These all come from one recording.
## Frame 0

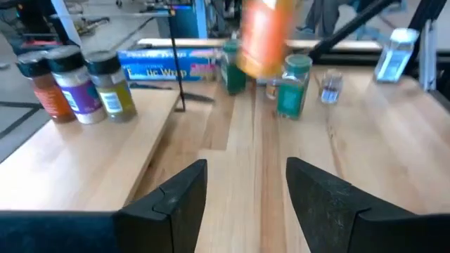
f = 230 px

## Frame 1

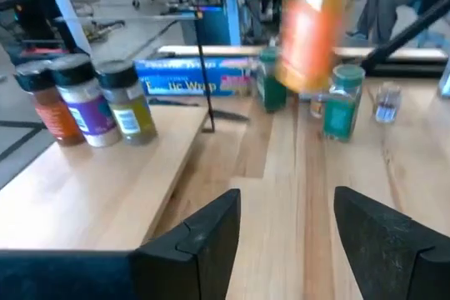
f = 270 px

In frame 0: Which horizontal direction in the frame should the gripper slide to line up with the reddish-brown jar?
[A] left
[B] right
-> A
